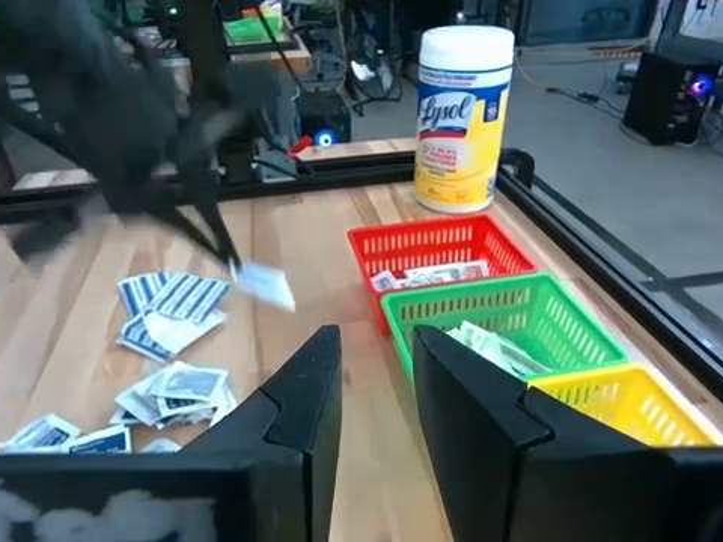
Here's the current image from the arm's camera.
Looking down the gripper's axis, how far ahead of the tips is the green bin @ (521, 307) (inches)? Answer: 11.7 in
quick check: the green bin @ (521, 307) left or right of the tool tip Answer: right
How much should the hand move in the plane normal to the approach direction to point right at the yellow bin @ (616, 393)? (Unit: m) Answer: right by 0.179 m; down by 0.143 m
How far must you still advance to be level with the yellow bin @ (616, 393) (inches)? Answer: 7.4 in
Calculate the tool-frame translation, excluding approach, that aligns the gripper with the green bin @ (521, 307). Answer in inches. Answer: right by 5.8 in; down by 5.1 in
